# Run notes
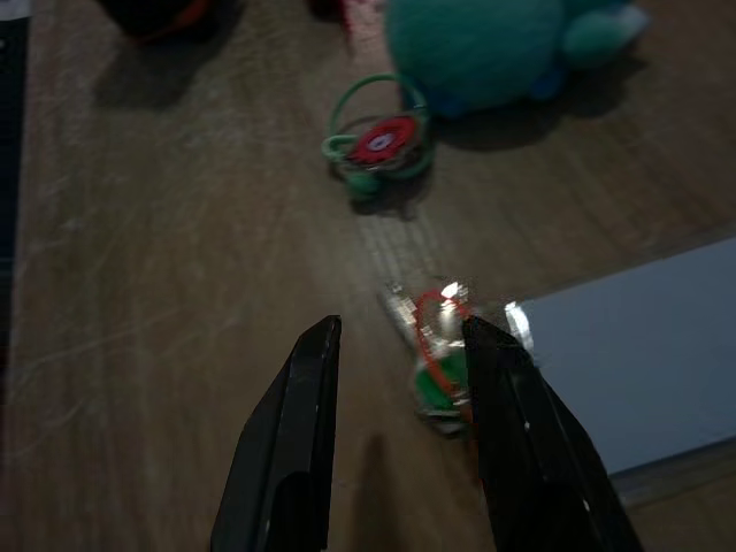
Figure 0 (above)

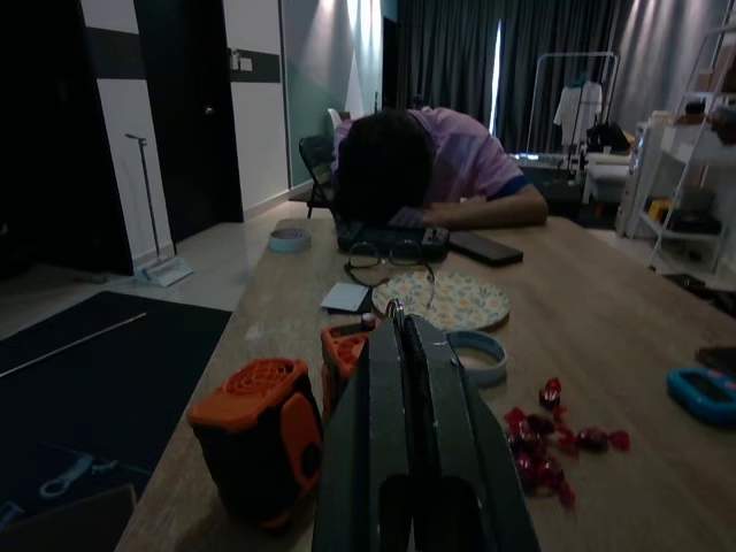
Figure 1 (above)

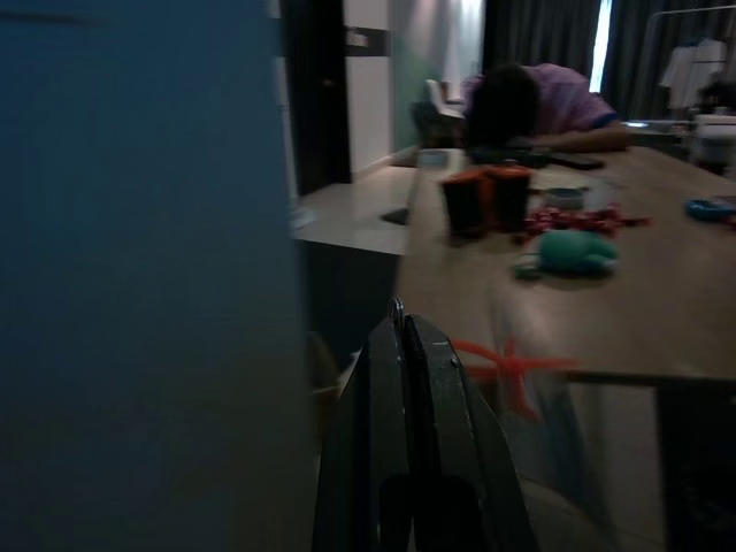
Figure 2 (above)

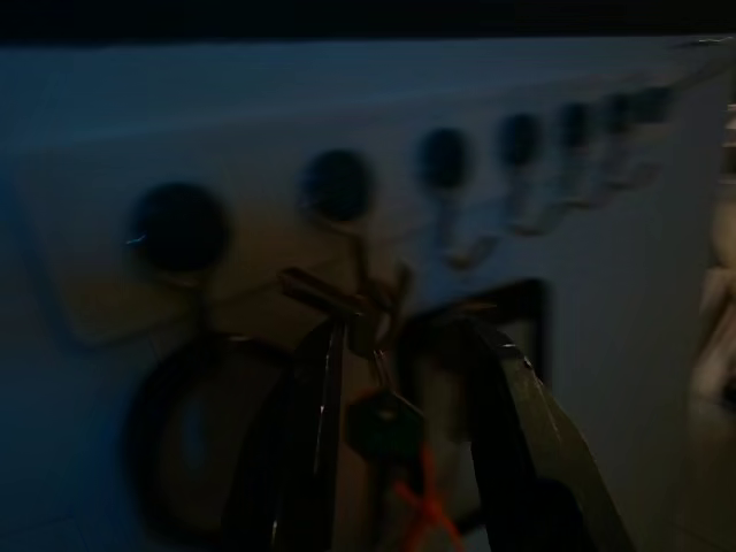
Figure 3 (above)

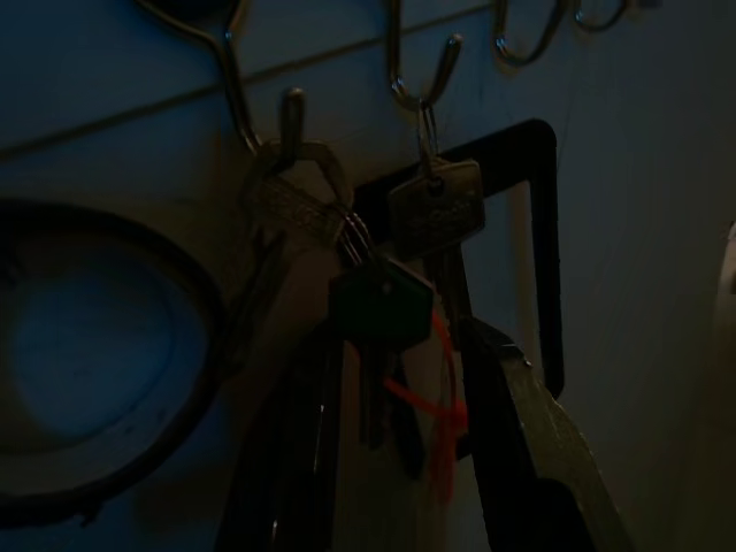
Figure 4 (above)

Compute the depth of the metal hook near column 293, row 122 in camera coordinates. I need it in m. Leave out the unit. 0.084
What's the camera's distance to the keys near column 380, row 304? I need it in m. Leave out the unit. 0.094
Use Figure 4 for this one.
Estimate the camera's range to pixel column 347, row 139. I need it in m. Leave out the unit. 0.101
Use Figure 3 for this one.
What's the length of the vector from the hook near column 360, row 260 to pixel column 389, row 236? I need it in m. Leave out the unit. 0.012
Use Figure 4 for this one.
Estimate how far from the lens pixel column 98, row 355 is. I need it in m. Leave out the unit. 0.085
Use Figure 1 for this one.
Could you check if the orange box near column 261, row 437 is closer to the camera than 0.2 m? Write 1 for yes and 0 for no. 0
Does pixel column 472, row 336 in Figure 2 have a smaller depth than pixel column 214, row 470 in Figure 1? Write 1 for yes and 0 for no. 0
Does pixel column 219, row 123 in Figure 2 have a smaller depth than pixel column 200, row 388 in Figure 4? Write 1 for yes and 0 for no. 0
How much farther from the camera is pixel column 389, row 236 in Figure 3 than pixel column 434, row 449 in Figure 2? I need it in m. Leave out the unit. 0.058
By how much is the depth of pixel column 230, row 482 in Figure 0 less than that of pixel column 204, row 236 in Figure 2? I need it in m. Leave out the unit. 0.227
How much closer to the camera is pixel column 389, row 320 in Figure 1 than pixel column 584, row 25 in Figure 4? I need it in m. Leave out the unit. 0.042
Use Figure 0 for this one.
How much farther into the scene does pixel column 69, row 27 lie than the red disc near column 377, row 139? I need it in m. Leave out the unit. 0.108
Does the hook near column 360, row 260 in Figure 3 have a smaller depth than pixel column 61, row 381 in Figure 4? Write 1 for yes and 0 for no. 0
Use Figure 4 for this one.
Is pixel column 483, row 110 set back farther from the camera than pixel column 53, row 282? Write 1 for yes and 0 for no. 1
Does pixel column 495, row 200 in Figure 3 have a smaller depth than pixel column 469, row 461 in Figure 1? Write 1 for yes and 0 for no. 0
